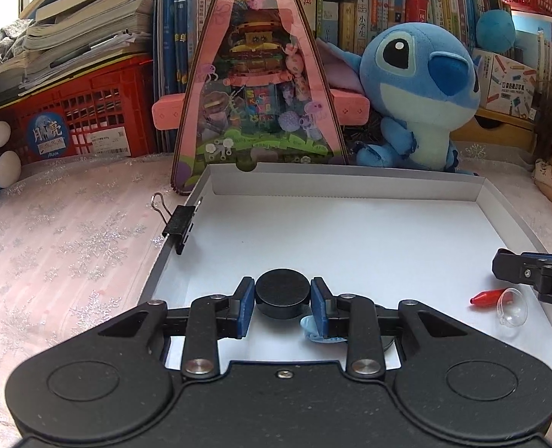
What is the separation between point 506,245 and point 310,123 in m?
0.232

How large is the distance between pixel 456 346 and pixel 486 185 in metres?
0.275

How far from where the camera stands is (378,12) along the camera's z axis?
0.944ft

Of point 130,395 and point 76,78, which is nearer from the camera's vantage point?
point 130,395

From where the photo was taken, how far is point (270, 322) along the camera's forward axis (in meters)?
0.164

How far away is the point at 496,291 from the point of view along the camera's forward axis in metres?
0.161

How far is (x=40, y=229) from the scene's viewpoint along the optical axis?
0.753 feet

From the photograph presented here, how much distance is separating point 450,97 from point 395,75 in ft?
0.198

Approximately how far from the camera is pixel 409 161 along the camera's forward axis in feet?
0.882

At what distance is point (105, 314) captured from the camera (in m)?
0.164

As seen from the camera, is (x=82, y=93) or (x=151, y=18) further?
(x=82, y=93)

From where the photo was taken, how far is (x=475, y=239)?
0.729ft

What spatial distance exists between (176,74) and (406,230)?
32.2cm

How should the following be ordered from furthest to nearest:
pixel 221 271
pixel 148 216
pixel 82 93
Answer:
pixel 82 93
pixel 148 216
pixel 221 271

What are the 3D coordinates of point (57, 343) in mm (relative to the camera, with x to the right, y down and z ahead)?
(-152, 84, 140)

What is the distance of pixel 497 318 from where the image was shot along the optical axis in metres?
0.154

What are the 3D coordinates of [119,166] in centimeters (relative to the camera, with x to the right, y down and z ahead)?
(-20.3, -7.3, 32.4)

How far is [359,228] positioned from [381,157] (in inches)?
3.04

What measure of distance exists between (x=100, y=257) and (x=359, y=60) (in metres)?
0.318

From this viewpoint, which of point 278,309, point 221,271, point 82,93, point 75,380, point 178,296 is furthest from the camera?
point 82,93

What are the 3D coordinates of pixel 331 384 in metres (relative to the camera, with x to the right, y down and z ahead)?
(0.012, 0.036, 0.055)

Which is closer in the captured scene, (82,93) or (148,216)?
(148,216)

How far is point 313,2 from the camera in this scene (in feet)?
0.935
